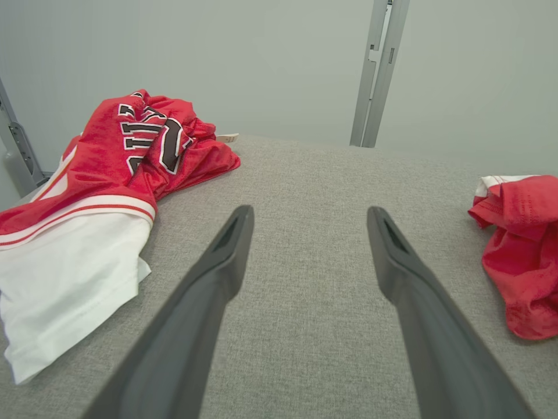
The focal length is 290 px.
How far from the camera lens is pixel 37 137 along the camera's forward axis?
2.970 ft

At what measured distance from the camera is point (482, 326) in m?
0.197

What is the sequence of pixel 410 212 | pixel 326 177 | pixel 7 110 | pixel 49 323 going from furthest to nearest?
pixel 7 110, pixel 326 177, pixel 410 212, pixel 49 323

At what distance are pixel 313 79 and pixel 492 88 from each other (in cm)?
46.4

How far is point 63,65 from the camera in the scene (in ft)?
2.502

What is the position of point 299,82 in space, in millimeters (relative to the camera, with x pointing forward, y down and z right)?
(723, -331, 52)

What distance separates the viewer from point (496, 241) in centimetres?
23.6

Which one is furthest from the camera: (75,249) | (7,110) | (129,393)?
(7,110)

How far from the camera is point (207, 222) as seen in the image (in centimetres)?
28.4

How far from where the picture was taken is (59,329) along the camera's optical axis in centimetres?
18.3

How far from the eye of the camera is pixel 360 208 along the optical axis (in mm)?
305

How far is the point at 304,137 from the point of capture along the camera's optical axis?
80.4 centimetres

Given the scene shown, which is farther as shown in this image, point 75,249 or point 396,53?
point 396,53

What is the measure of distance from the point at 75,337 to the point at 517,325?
29.6 centimetres

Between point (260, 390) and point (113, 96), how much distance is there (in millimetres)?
881

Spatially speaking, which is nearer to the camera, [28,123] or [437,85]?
[437,85]

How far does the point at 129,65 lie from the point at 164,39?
0.127 meters

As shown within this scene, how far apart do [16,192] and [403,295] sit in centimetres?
87.3

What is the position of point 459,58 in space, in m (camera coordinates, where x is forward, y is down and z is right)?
(0.640, -0.372, 0.443)

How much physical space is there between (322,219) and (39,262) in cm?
23.0

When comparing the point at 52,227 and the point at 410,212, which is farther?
the point at 410,212

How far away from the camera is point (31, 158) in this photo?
3.001 feet

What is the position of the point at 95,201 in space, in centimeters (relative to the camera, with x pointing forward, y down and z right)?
(24.0, -0.7, -15.1)
